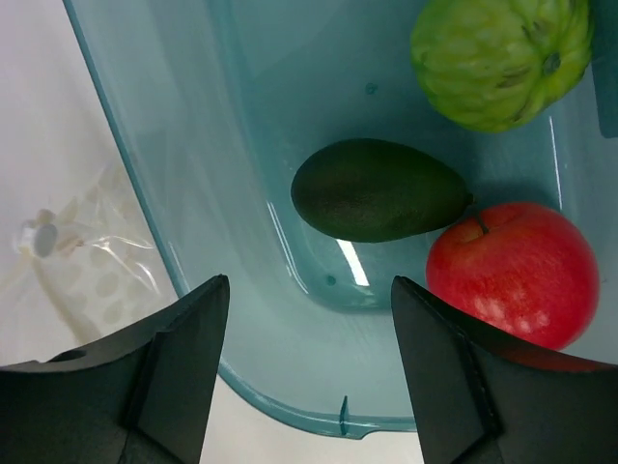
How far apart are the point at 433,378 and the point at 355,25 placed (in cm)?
20.7

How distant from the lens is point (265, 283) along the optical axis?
0.300m

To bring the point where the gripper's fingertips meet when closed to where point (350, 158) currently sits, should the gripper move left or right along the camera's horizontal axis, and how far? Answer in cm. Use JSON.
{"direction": "right", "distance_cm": 2.2}

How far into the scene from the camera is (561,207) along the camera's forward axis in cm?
21.8

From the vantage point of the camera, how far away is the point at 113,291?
1.168 feet

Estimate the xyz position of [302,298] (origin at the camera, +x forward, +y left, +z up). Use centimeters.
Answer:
(29.2, 0.8, -4.8)

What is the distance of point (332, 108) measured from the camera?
0.803ft

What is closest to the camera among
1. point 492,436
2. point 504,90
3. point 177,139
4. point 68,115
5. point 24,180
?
point 492,436

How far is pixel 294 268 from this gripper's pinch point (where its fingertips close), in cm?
13.8

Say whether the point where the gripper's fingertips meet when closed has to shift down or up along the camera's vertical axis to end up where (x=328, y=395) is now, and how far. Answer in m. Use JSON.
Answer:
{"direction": "down", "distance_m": 0.076}

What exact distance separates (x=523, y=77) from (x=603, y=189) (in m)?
0.102

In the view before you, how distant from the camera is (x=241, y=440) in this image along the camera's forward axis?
1.178 feet

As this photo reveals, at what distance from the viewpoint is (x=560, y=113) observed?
0.671 ft

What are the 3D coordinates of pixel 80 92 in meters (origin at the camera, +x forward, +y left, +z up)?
(0.304, 0.189, 0.117)

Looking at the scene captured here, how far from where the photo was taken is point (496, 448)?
7.0 centimetres

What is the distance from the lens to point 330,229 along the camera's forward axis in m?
0.221

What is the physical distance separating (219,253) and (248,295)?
41mm

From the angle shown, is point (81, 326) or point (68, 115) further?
point (81, 326)

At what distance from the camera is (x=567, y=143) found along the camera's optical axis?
8.20 inches

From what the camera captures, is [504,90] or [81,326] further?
[81,326]

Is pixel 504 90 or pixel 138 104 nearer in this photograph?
pixel 504 90

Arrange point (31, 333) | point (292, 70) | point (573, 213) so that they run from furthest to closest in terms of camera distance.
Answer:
point (31, 333), point (292, 70), point (573, 213)

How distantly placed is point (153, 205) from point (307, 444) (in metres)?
0.247

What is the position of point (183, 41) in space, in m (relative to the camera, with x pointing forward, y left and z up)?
(0.263, 0.091, 0.137)

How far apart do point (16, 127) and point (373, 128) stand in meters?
0.321

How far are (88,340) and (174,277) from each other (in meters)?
0.148

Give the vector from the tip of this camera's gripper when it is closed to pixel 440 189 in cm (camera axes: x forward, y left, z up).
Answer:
(5.1, -7.0, 4.4)
